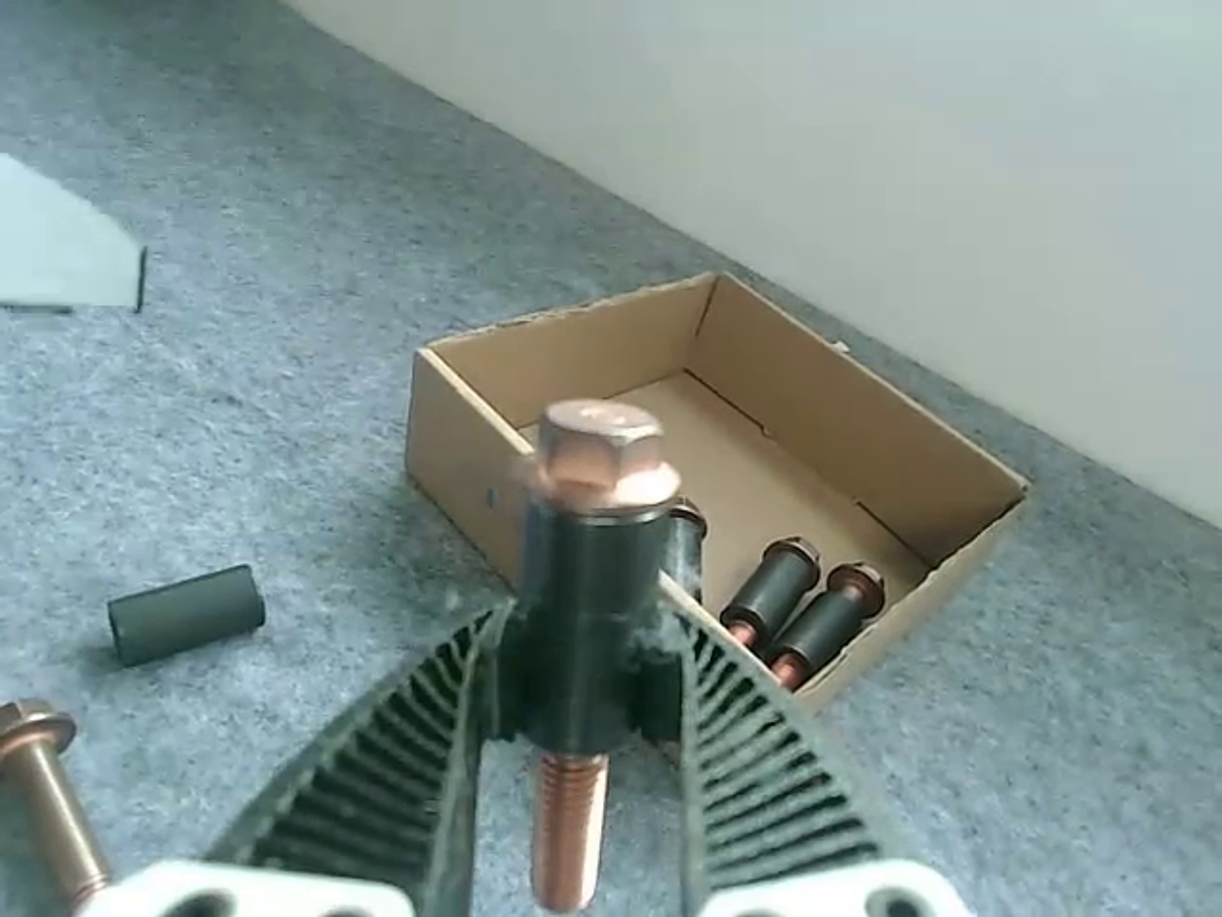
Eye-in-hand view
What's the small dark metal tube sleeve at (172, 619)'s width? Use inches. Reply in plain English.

Width-wise, the small dark metal tube sleeve at (172, 619) comes in at 0.7 inches.

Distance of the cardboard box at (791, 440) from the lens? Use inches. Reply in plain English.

The distance between the lens and the cardboard box at (791, 440) is 14.1 inches.

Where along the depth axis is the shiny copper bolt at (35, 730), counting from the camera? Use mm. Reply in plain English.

From where the picture was taken, the shiny copper bolt at (35, 730) is about 186 millimetres away.

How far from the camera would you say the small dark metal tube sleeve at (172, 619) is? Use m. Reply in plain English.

Relative to the camera, the small dark metal tube sleeve at (172, 619) sits at a depth of 0.217 metres.

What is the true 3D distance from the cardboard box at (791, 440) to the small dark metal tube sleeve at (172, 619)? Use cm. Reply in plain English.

The distance separating the cardboard box at (791, 440) and the small dark metal tube sleeve at (172, 619) is roughly 23.6 centimetres.

